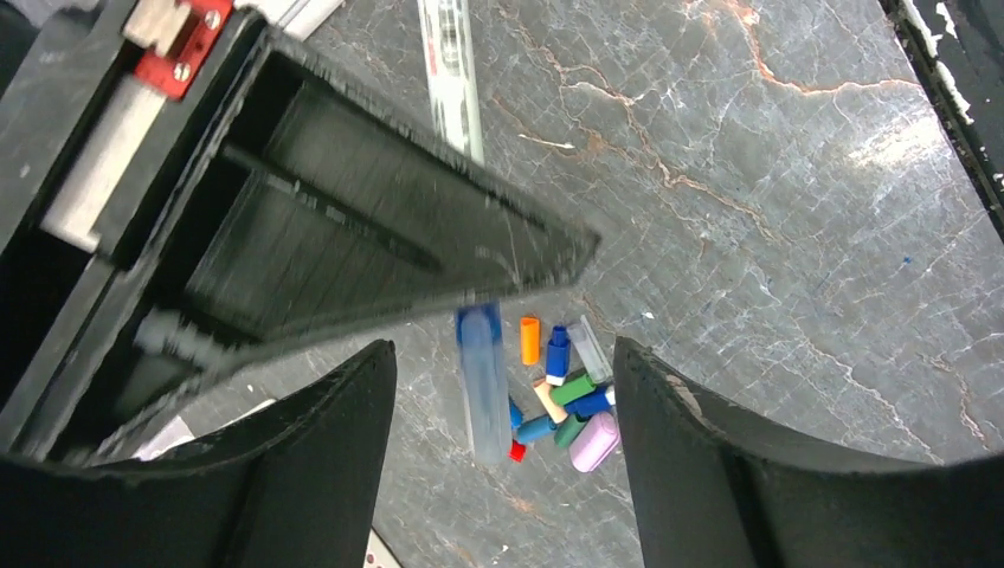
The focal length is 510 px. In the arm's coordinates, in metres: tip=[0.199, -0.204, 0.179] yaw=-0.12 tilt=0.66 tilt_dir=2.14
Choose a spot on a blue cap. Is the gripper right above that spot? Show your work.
Blue cap: pixel (559, 348)
Where the gripper would land: (503, 349)
Error right in the picture ≈ -0.040 m, ignoring height (the point only appears right of the landing spot because of the viewpoint)
Error up in the picture ≈ -0.089 m
Picture right, in the arm's axes = (cos(yaw), sin(yaw)) = (cos(-0.12), sin(-0.12)) = (0.993, -0.120)
Picture up, in the arm's axes = (-sin(yaw), cos(yaw)) = (0.120, 0.993)
Move = error right · picture right + error up · picture up = -0.040 · (0.993, -0.120) + (-0.089) · (0.120, 0.993) = (-0.050, -0.084) m
New position = tip + move = (0.199, -0.204) + (-0.050, -0.084) = (0.149, -0.288) m
Length of the move = √((-0.050)² + (-0.084)²) = 0.098 m
Lined up (within 0.02 m)? 0.098 ≥ 0.02, so no
